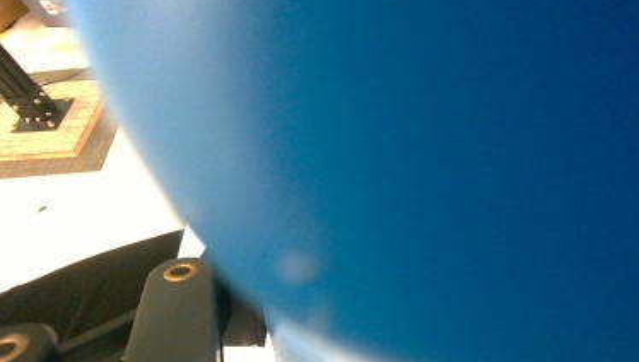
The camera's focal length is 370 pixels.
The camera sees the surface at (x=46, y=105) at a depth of 54.4 inches.
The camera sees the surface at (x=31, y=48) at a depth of 72.7 inches.
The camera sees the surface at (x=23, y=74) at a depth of 51.8 inches.
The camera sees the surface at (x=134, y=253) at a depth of 15.1 inches.
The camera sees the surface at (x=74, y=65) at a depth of 66.4 inches.
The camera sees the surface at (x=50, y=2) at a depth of 77.5 inches.
